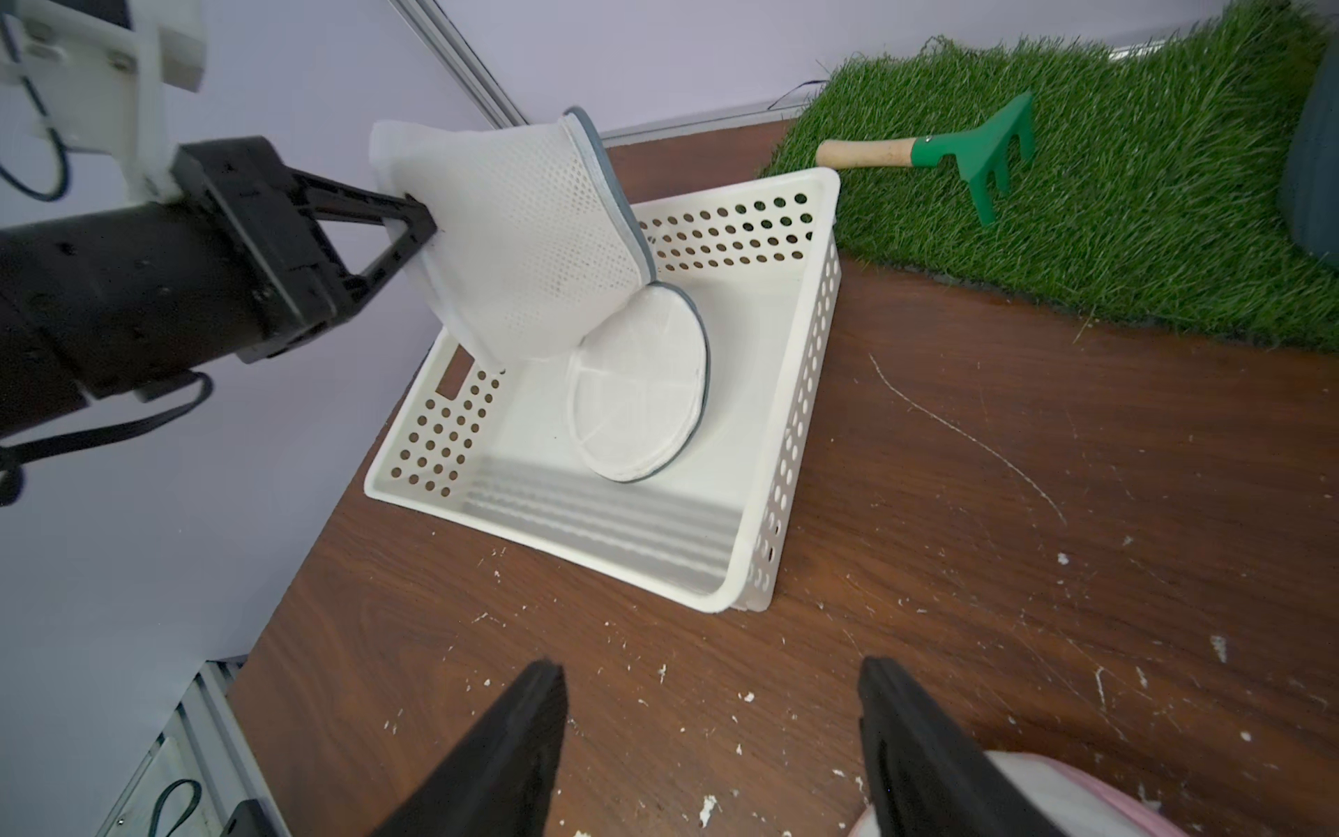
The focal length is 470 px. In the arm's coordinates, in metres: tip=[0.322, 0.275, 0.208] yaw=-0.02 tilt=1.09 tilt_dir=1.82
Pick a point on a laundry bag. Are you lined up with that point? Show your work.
Laundry bag: pixel (522, 239)
Spot straight below the gripper: (862, 718)
Error right in the image ≈ -0.144 m
Error up in the image ≈ 0.248 m
Image right, in the arm's axes = (cos(yaw), sin(yaw)) = (cos(-0.02), sin(-0.02)) = (1.000, -0.020)
Image up, in the arm's axes = (-sin(yaw), cos(yaw)) = (0.020, 1.000)
Move = error right × image right + error up × image up = -0.144 × (1.000, -0.020) + 0.248 × (0.020, 1.000) = (-0.139, 0.251) m
New position = tip + move = (0.322, 0.275) + (-0.139, 0.251) = (0.183, 0.526) m
Length of the move = √((-0.139)² + 0.251²) = 0.287 m
Lined up (within 0.02 m)? 0.287 ≥ 0.02, so no
